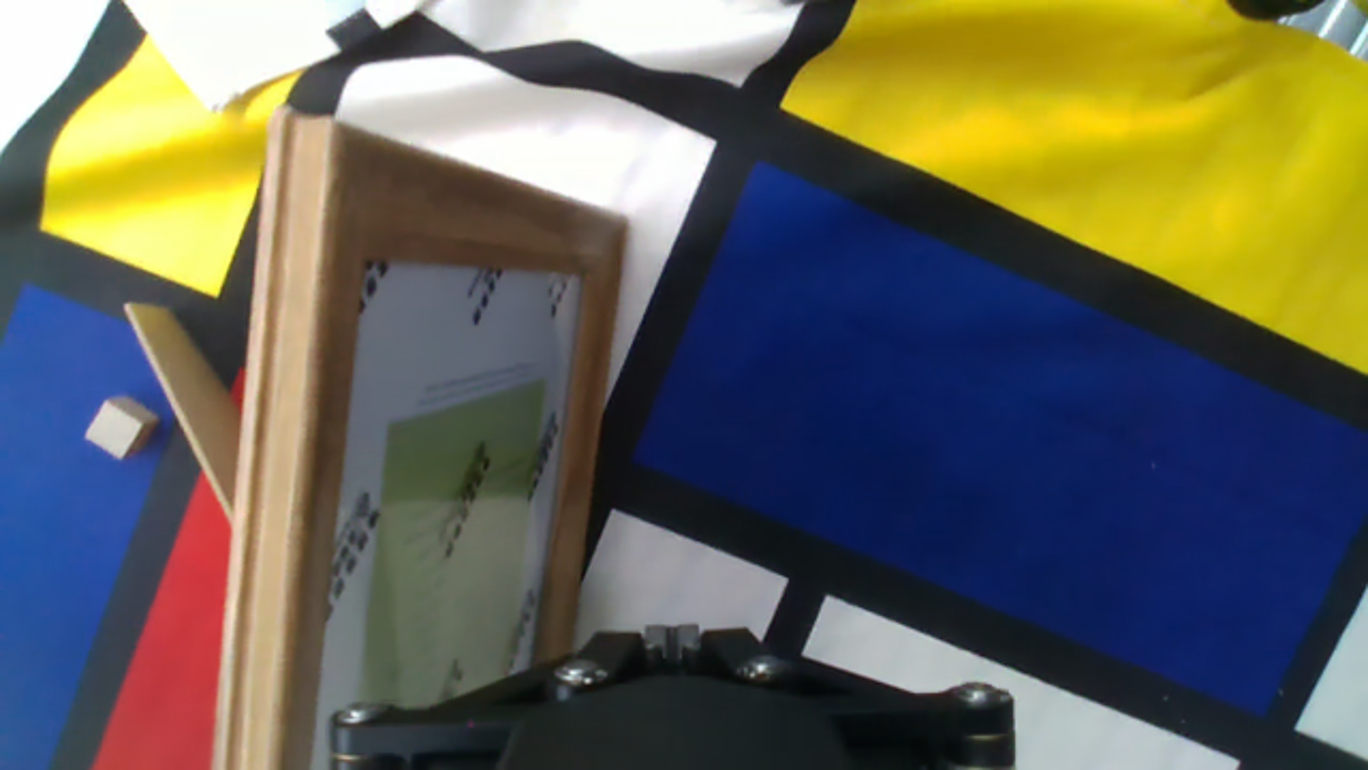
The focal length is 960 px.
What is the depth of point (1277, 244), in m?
0.484
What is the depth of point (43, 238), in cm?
44.3
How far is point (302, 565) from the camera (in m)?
0.219
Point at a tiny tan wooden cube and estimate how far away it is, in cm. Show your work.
Location: (120, 428)
Edges: (107, 449), (137, 402)
Size in pixels = sqrt((137 - 107)**2 + (449 - 402)**2) = 56 px
Actual size ~ 2.4 cm
Distance from the camera = focal length * actual size / size in pixels = 960 * 2.4 / 56 = 41.1 cm
